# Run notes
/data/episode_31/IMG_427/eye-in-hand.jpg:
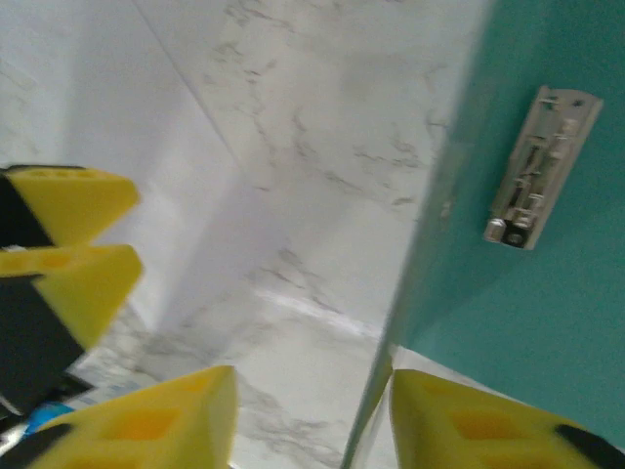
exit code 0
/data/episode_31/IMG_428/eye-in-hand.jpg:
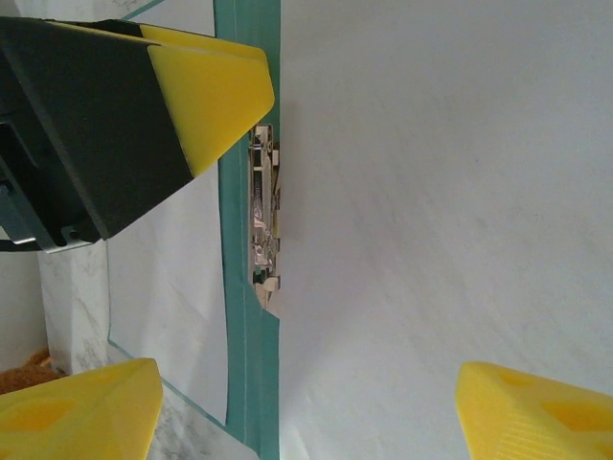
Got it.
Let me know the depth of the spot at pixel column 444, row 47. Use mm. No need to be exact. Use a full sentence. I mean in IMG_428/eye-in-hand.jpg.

The distance from the camera to the spot at pixel column 444, row 47 is 140 millimeters.

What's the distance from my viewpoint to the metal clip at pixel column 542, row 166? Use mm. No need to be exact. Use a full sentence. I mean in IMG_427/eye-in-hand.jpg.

The camera depth at the metal clip at pixel column 542, row 166 is 239 millimeters.

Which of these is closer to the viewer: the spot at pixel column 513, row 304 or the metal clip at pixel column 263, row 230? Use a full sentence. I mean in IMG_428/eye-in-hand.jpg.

Depth-wise, of the spot at pixel column 513, row 304 and the metal clip at pixel column 263, row 230, the nearer is the spot at pixel column 513, row 304.

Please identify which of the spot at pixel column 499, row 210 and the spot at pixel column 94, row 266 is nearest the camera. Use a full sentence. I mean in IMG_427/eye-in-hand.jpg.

Looking at the spot at pixel column 499, row 210 and the spot at pixel column 94, row 266, what sits nearer the lens is the spot at pixel column 94, row 266.

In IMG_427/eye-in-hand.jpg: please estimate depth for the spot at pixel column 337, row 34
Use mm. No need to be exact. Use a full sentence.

From the lens, the spot at pixel column 337, row 34 is about 275 millimeters away.

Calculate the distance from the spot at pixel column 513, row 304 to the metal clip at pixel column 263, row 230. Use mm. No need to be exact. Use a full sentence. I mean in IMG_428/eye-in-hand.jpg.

A straight line from the spot at pixel column 513, row 304 to the metal clip at pixel column 263, row 230 would be 124 millimeters long.

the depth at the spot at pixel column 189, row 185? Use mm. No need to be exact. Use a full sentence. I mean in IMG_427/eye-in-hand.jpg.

The photo places the spot at pixel column 189, row 185 at a depth of 356 millimeters.

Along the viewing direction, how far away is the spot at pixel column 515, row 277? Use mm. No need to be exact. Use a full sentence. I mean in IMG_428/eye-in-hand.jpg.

Looking through the camera, the spot at pixel column 515, row 277 is about 132 millimeters away.

